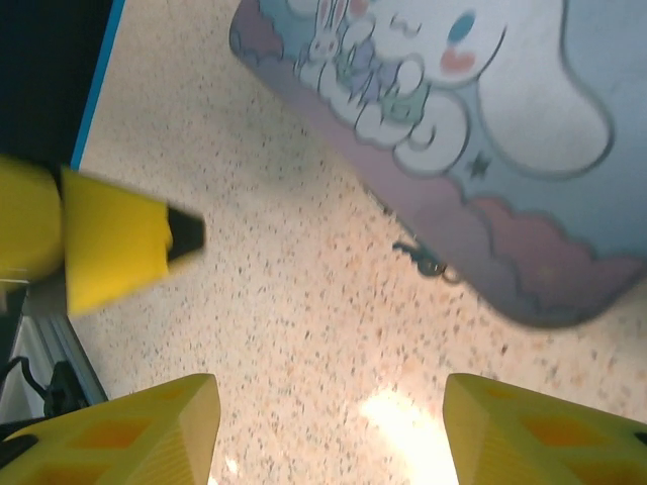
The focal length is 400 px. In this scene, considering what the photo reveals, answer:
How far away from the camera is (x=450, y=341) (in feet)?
0.55

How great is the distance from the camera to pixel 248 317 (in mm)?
254

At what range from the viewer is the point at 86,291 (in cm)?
14.6

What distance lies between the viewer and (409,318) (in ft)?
0.59

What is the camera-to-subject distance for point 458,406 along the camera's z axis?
3.34 inches

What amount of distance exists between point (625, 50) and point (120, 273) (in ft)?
0.52

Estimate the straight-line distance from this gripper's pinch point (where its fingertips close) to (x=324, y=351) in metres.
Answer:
0.12

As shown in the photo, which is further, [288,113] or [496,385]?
[288,113]

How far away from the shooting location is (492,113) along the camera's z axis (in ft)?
0.29

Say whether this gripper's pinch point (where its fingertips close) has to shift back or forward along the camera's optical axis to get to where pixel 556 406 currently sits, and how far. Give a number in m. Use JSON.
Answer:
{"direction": "back", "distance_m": 0.021}

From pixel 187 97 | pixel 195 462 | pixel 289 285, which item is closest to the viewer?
pixel 195 462

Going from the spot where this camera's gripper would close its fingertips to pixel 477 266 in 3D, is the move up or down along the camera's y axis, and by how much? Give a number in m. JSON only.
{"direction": "up", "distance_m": 0.030}

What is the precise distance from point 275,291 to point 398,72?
6.31 inches

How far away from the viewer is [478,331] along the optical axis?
6.28 inches

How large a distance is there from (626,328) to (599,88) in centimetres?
9.1

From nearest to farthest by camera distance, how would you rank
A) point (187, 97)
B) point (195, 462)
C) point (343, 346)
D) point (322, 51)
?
point (195, 462) < point (322, 51) < point (343, 346) < point (187, 97)

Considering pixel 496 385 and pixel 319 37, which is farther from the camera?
pixel 319 37

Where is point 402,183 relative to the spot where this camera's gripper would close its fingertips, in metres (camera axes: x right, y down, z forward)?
(0.019, -0.051, 0.010)

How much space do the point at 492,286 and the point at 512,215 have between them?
0.02 m

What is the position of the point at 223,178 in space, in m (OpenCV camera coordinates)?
(-0.074, -0.050, 0.291)

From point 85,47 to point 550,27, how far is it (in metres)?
0.63

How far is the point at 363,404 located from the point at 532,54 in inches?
6.32

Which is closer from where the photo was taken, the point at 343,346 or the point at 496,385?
the point at 496,385

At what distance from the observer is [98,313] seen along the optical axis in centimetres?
41.1

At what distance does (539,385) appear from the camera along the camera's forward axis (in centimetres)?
14.3

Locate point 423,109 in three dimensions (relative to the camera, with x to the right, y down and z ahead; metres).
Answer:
(0.025, -0.035, 0.102)

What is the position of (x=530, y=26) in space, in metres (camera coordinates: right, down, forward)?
(0.045, -0.049, 0.086)
